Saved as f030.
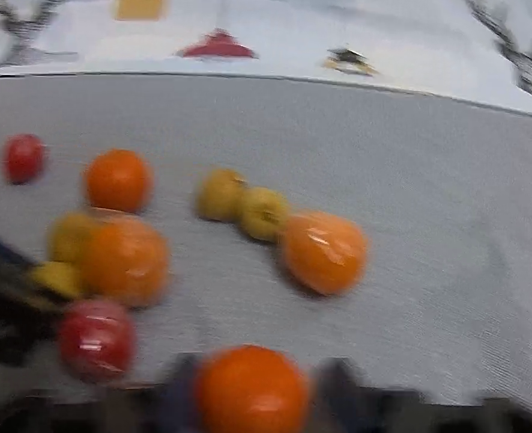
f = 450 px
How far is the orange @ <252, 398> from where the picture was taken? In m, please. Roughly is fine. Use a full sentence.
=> From the lens, the orange @ <252, 398> is about 0.13 m away.
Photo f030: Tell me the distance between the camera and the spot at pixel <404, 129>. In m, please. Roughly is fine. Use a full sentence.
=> Looking through the camera, the spot at pixel <404, 129> is about 0.34 m away.
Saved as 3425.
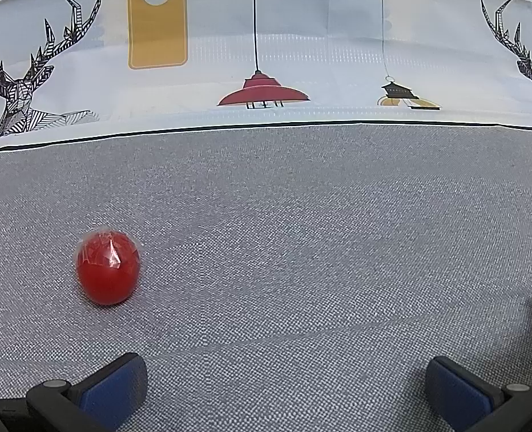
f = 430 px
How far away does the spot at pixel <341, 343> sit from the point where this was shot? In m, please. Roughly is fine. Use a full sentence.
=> Measured from the camera, the spot at pixel <341, 343> is 0.16 m away.
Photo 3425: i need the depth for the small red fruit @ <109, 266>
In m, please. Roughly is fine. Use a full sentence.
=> The estimated depth of the small red fruit @ <109, 266> from the camera is 0.17 m.
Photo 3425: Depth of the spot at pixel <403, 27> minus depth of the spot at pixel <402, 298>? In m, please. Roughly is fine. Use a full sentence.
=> The spot at pixel <403, 27> is more remote from the camera than the spot at pixel <402, 298> by 0.24 m.
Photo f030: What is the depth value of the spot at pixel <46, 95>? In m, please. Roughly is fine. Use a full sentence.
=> The camera sees the spot at pixel <46, 95> at a depth of 0.36 m.
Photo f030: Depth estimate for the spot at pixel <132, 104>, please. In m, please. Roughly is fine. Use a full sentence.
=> Seen from the camera, the spot at pixel <132, 104> lies at a depth of 0.35 m.
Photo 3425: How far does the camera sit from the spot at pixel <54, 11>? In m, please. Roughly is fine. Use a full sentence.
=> The distance from the camera to the spot at pixel <54, 11> is 0.36 m.
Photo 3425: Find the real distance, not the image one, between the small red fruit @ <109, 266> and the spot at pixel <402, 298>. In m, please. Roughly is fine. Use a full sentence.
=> Between the small red fruit @ <109, 266> and the spot at pixel <402, 298>, the distance is 0.13 m.
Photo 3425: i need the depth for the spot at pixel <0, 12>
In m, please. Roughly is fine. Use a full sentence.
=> Relative to the camera, the spot at pixel <0, 12> sits at a depth of 0.35 m.
